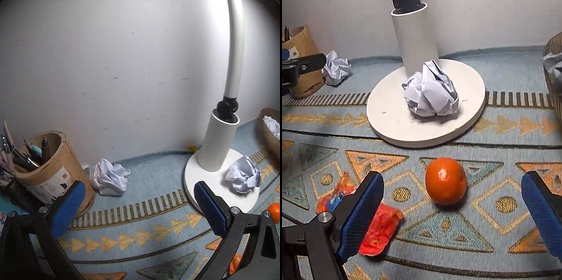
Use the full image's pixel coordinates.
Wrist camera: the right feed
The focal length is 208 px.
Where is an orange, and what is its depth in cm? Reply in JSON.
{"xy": [446, 181], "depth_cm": 15.9}
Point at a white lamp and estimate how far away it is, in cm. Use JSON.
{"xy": [426, 132], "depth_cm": 22.0}
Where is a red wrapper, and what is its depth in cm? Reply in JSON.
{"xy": [378, 230], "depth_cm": 15.1}
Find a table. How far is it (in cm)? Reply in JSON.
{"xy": [482, 267], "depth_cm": 13.6}
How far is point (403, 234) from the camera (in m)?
0.162
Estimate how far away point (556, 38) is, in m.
0.228
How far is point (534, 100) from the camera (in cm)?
25.6
